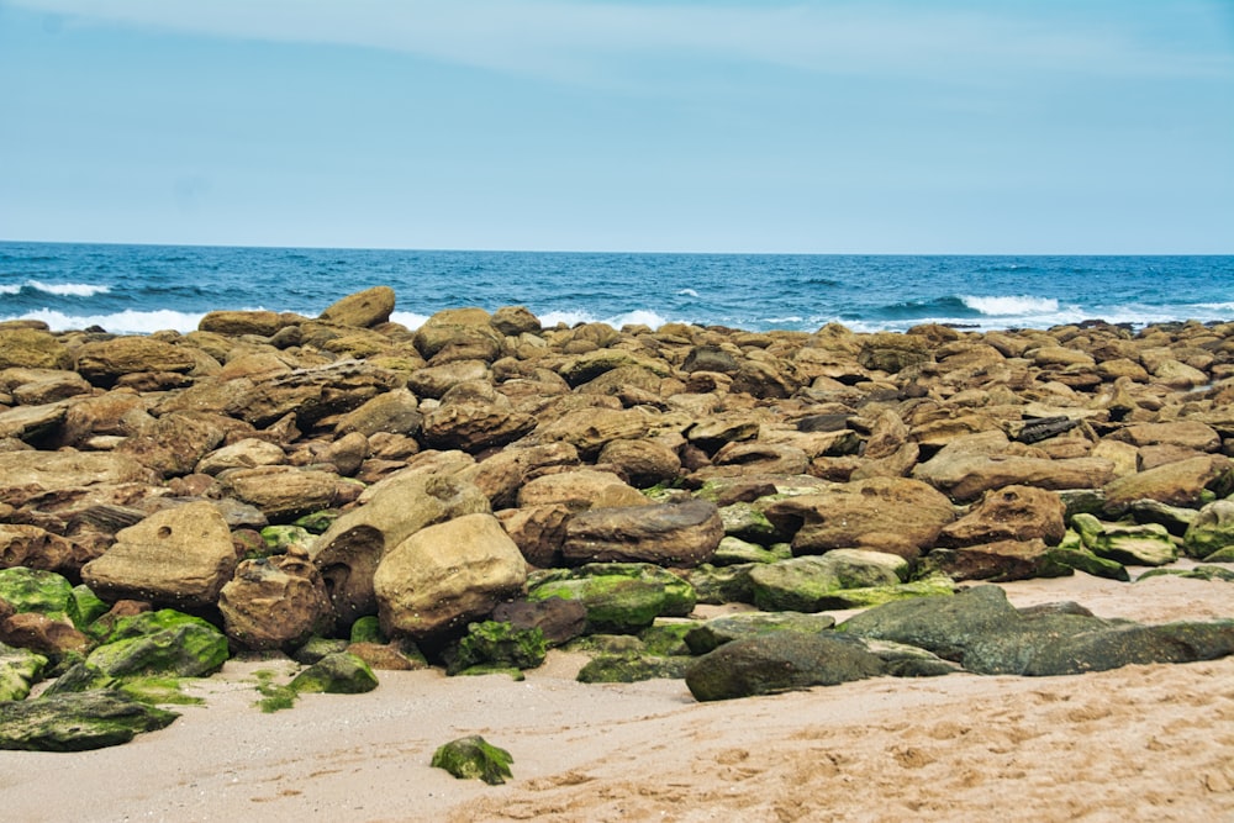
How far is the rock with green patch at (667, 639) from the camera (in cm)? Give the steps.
Opposite edges: (637, 635), (698, 625)
Actual size ≈ 38.1 cm
Size in pixels = sqrt((698 - 637)^2 + (635 - 625)^2) = 62 px
Focal length ≈ 1030 px
Distance = focal length * actual size / size in pixels = 1030 * 38.1 / 62 = 633.0 cm
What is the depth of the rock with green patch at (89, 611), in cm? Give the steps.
Opposite edges: (73, 587), (105, 613)
Actual size ≈ 26.6 cm
Size in pixels = sqrt((105 - 73)^2 + (613 - 587)^2) = 41 px
Distance = focal length * actual size / size in pixels = 1030 * 26.6 / 41 = 668.2 cm
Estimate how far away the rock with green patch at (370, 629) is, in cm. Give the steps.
Opposite edges: (349, 637), (386, 637)
Actual size ≈ 23.4 cm
Size in pixels = 386 - 349 = 37 px
Distance = focal length * actual size / size in pixels = 1030 * 23.4 / 37 = 651.4 cm
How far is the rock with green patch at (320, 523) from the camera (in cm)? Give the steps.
Opposite edges: (294, 525), (340, 510)
Actual size ≈ 39.5 cm
Size in pixels = sqrt((340 - 294)^2 + (525 - 510)^2) = 48 px
Distance = focal length * actual size / size in pixels = 1030 * 39.5 / 48 = 847.6 cm
